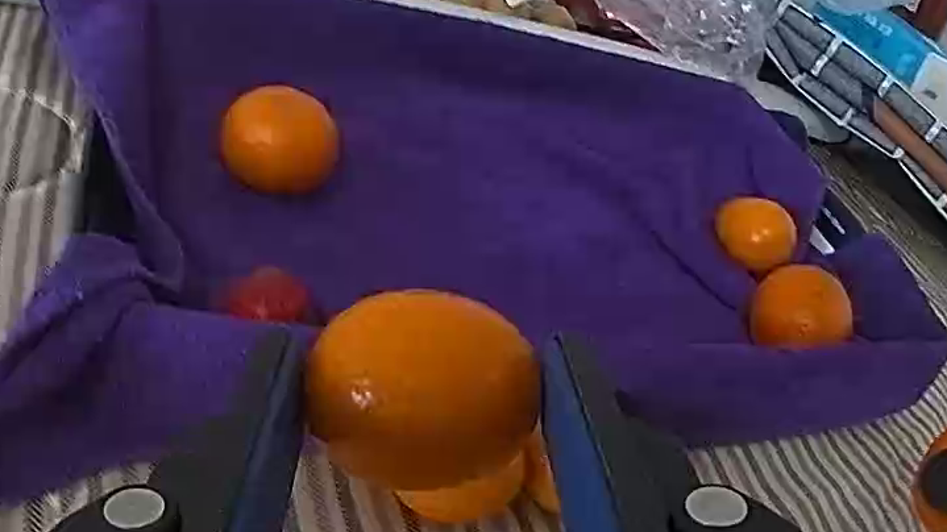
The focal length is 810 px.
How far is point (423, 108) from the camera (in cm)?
36.0
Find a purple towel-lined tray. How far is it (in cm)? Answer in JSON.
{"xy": [518, 169], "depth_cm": 34.3}
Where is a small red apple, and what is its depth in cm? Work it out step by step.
Pixel: (270, 294)
Edges: (220, 291), (312, 296)
Span in the image = √((312 - 220)² + (296 - 291)²) = 92 px
Real span ≈ 2.5 cm
Distance from the camera = focal length · real span / span in the image = 810 · 2.5 / 92 = 22.0 cm
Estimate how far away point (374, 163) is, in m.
0.315
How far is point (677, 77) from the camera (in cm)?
41.9
